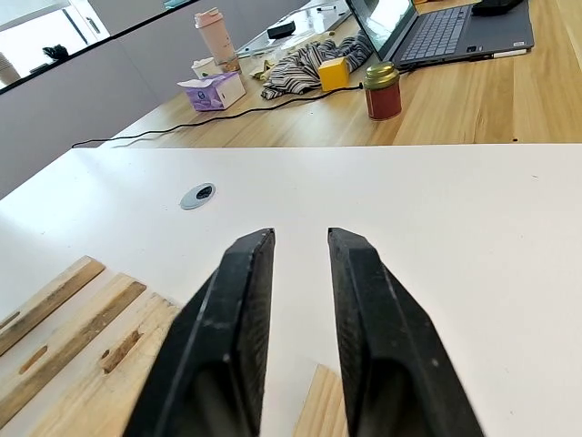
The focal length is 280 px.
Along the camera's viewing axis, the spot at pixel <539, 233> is 0.22 meters out.
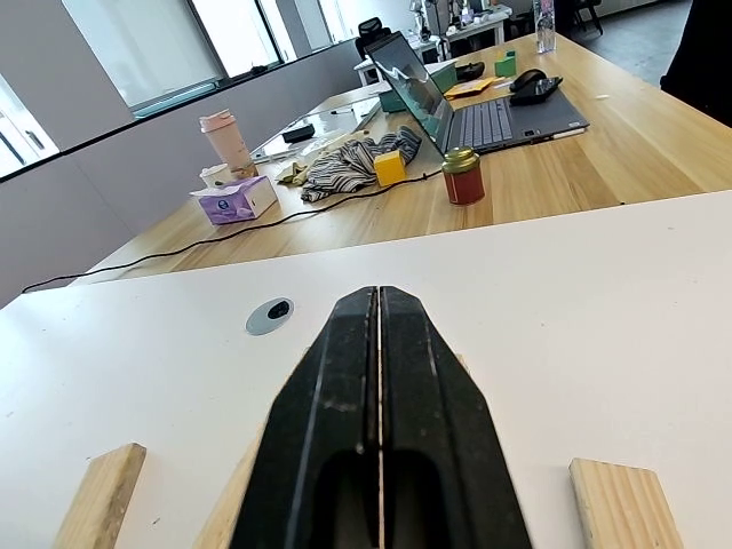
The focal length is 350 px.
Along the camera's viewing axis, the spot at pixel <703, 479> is 0.17 meters out.
